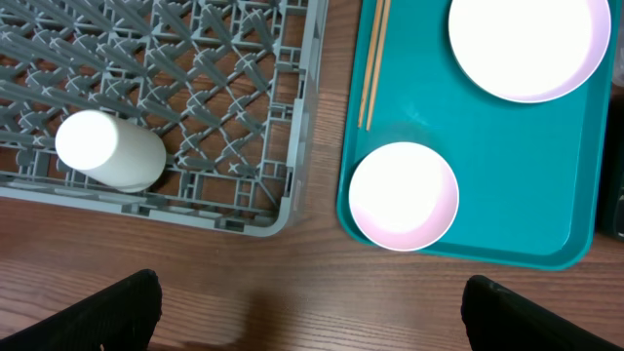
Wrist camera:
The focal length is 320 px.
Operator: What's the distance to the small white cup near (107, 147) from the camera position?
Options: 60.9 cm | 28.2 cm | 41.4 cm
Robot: 28.2 cm
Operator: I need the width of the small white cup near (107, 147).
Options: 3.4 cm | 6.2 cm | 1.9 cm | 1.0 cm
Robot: 6.2 cm
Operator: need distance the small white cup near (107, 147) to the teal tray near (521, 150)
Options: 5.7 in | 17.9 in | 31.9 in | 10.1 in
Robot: 17.9 in
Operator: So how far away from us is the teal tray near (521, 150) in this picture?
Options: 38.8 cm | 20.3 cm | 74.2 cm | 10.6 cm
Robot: 38.8 cm
